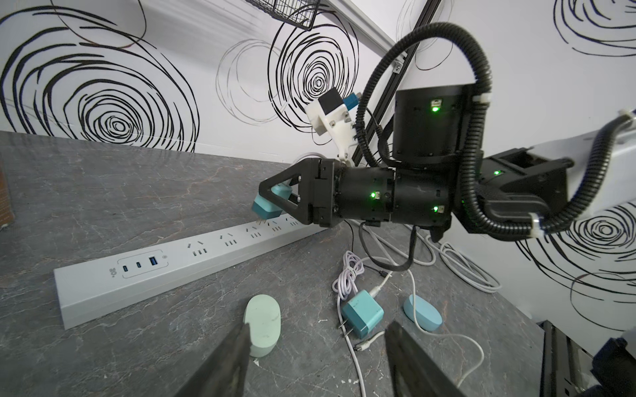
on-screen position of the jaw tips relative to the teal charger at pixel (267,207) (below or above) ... below
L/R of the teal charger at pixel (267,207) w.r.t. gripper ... left
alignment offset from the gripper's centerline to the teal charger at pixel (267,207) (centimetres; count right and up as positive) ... (-6.0, -4.3)
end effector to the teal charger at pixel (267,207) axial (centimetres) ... 18.0
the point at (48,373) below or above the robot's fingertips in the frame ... below
